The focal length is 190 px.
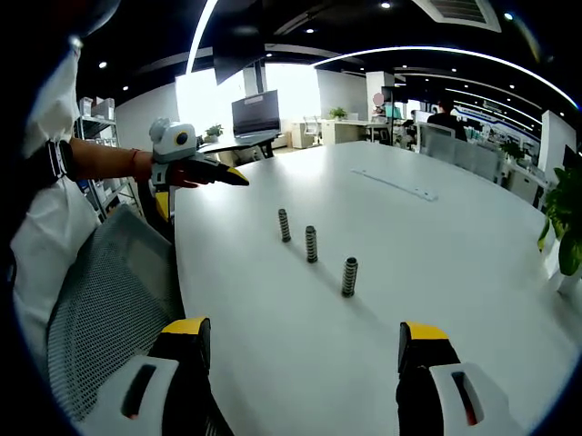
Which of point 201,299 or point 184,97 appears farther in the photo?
point 184,97

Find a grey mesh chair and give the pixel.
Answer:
(101, 310)

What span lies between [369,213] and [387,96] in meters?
4.118

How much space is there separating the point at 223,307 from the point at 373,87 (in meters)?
6.292

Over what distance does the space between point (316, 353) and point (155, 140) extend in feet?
1.277

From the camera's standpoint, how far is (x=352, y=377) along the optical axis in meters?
0.144

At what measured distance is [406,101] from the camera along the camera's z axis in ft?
8.402

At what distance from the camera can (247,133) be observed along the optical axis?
978mm

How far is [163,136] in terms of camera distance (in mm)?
230

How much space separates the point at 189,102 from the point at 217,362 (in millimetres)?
4525

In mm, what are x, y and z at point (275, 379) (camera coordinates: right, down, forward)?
(-25, 145, 150)

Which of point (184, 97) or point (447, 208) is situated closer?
point (447, 208)

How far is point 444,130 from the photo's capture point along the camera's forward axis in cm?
122.0

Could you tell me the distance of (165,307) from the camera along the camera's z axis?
0.227 m

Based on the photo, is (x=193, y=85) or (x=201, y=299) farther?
(x=193, y=85)

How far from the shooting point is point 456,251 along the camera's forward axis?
261mm

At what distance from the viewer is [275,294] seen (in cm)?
24.1

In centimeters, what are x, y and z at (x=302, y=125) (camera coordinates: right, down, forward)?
(5.9, -254.5, 409.9)
